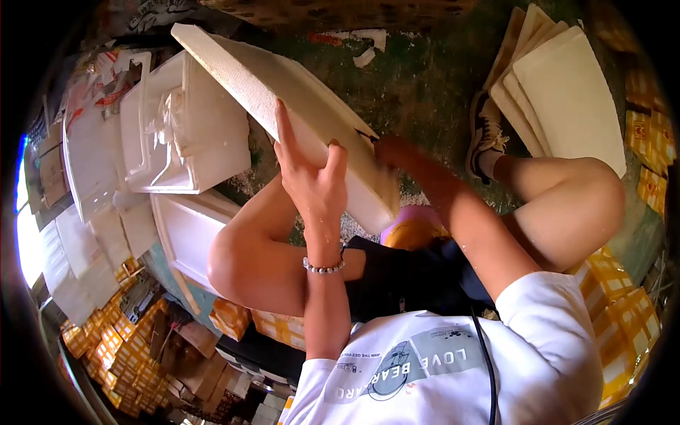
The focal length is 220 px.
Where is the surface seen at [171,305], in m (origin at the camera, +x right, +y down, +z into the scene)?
(-2.068, 1.050, 1.689)

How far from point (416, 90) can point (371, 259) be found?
512 mm

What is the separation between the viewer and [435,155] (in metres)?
0.647

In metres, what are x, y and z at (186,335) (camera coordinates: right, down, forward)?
(-1.940, 1.433, 1.714)

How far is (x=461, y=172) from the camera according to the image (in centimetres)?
65.2

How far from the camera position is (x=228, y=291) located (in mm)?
285

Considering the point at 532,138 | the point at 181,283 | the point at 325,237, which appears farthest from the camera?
the point at 181,283

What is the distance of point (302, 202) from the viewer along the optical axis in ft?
0.910

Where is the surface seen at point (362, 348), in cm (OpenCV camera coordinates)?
(1.9, 22.4, 31.5)

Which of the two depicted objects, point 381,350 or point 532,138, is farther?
point 532,138

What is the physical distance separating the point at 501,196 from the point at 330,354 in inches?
28.56

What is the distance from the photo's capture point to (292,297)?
34.1 centimetres

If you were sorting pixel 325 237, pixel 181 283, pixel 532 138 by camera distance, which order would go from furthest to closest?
1. pixel 181 283
2. pixel 532 138
3. pixel 325 237

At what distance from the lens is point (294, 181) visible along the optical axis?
266 millimetres

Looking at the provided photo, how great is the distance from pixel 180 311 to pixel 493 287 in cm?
280.3

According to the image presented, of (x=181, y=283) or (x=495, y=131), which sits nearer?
(x=495, y=131)

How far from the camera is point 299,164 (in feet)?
0.850

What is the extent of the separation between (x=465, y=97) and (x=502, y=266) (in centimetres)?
56.0

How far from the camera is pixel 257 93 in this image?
0.242 metres

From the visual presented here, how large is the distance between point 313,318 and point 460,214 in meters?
0.280

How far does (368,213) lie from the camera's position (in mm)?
294

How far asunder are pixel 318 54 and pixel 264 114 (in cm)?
49.3
